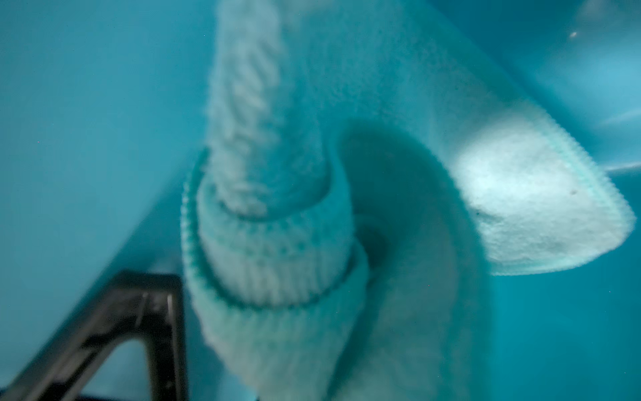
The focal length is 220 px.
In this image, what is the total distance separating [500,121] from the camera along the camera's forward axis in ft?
0.328

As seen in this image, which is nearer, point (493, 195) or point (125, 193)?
point (125, 193)

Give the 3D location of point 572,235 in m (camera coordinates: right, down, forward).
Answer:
(0.131, 0.018, 0.113)

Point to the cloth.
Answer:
[277,243]

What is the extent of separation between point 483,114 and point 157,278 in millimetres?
139

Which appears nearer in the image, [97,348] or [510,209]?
[97,348]

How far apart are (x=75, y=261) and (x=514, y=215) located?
180 mm

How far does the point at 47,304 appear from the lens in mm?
61

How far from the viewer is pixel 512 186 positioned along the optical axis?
11.0 cm

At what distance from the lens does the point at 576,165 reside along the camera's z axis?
100mm

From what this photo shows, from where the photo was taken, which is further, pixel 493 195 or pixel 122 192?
pixel 493 195

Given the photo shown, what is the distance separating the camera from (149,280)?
68 mm

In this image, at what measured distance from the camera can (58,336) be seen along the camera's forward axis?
6.1 cm

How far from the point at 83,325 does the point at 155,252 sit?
0.088 feet

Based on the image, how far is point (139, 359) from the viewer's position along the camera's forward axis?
72 millimetres

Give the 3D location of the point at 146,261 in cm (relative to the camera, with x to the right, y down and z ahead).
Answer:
(-4.9, 1.8, 6.6)

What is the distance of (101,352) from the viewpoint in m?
0.066
